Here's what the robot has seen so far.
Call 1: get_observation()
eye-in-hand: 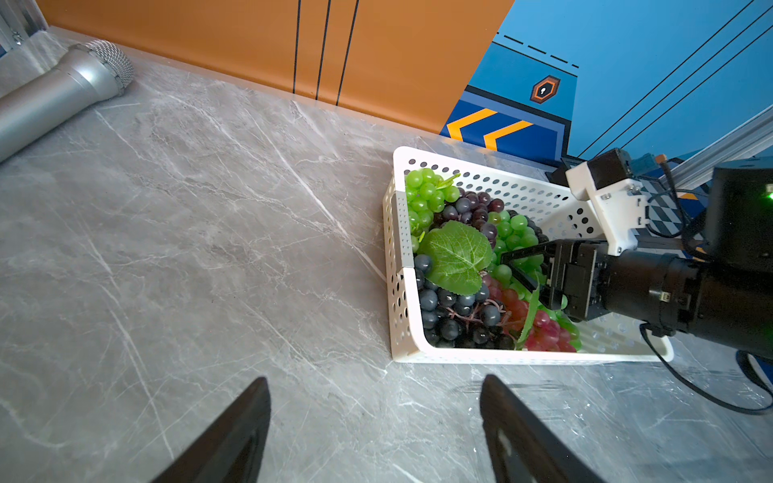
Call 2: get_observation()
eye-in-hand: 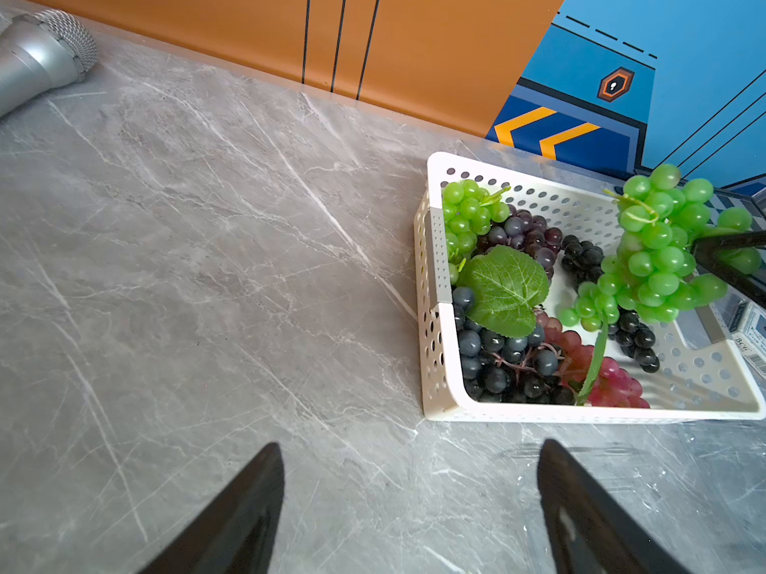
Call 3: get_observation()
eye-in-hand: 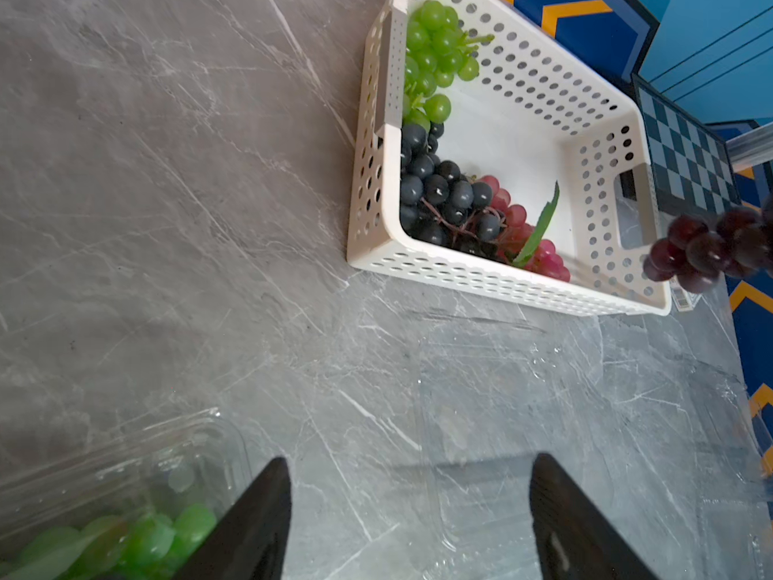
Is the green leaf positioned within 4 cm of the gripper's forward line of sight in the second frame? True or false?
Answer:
False.
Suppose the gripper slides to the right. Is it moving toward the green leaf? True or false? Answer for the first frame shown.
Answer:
True.
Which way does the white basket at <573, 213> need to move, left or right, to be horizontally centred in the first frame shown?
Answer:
Left.
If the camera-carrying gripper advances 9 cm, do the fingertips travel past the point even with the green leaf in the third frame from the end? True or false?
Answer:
False.
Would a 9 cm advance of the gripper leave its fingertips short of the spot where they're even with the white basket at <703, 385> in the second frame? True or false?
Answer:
True.
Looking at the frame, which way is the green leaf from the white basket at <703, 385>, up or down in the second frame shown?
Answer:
Up.
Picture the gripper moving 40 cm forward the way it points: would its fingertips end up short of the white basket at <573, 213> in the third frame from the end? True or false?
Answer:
False.
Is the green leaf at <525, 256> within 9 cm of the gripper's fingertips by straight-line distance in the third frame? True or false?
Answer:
False.
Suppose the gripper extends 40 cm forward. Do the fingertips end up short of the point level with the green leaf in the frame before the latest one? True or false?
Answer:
False.
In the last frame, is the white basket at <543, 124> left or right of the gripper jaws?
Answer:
Right.
